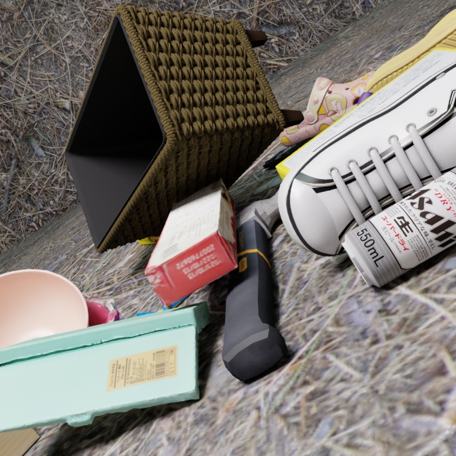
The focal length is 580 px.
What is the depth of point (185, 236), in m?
0.584
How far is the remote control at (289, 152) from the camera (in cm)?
89.2
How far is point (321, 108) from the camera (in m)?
0.869
